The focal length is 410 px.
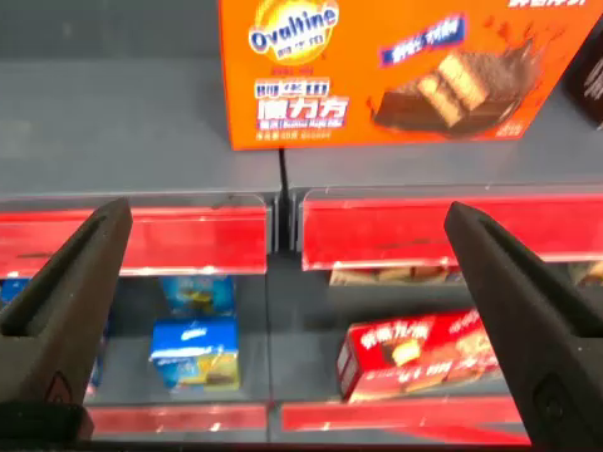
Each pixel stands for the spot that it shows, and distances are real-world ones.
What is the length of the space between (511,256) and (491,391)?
0.557 meters

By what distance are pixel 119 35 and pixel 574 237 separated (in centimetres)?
35.0

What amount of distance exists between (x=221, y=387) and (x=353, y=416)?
0.184 m

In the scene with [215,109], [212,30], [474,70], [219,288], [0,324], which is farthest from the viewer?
[219,288]

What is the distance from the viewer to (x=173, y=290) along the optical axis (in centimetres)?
54.9

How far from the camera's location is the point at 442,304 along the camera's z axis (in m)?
0.649

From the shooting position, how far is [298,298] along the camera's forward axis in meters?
0.638

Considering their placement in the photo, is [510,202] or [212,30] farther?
[212,30]

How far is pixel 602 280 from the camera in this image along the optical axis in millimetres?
668

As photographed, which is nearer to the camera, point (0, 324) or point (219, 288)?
point (0, 324)

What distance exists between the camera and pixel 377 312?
2.081 feet

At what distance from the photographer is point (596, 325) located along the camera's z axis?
86 mm

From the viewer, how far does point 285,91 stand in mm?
217

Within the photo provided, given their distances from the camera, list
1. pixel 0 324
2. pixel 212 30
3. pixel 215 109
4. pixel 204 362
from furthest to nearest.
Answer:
pixel 204 362 → pixel 212 30 → pixel 215 109 → pixel 0 324

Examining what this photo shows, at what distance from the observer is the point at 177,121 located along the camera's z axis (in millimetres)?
258

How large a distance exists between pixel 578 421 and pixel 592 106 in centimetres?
26.3

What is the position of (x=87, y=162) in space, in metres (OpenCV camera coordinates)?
(-0.126, -0.037, 0.230)

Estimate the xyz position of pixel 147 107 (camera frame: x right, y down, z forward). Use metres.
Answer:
(-0.103, -0.079, 0.264)

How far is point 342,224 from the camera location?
23.1 cm

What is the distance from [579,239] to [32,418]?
0.922 ft

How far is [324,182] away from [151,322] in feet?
1.519

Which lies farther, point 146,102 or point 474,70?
point 146,102

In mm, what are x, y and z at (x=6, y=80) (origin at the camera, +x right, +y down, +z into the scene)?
(-212, -105, 274)
